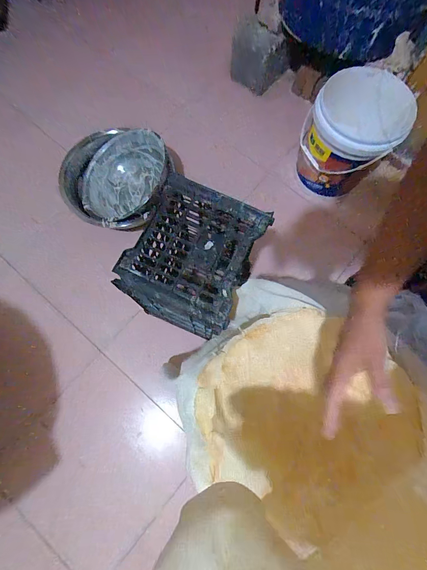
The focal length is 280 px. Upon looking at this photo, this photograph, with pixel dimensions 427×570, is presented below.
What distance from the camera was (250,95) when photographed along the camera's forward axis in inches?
48.87

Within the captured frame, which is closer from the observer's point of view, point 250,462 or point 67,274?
point 250,462

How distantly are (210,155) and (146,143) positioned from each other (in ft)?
1.522

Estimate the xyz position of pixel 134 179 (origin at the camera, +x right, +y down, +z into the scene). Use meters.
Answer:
(-0.314, -0.419, 1.124)

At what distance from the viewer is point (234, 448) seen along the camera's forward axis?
1.604 ft

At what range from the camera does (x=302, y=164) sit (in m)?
1.175

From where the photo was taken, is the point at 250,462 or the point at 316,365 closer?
the point at 250,462

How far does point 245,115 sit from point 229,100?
0.145 meters

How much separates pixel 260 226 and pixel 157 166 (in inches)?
25.03

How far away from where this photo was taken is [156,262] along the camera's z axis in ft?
2.131

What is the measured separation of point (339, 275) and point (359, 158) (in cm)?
43.2

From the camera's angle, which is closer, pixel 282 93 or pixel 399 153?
pixel 399 153

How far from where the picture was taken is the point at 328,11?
2.881 feet

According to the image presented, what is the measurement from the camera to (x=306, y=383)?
535mm

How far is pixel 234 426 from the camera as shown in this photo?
50.7cm

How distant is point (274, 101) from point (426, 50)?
1.894ft

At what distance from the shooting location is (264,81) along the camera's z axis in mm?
1212

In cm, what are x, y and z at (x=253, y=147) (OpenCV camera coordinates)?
(20.3, -69.5, 143.7)

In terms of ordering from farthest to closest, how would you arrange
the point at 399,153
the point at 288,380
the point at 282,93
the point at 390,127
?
the point at 282,93
the point at 399,153
the point at 390,127
the point at 288,380

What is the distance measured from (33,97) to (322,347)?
1.123 metres

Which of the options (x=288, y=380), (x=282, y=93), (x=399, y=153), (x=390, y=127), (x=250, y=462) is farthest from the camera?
(x=282, y=93)

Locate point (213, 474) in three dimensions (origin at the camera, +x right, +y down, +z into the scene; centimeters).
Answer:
(0.0, 34.5, 51.7)

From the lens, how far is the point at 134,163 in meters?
1.109
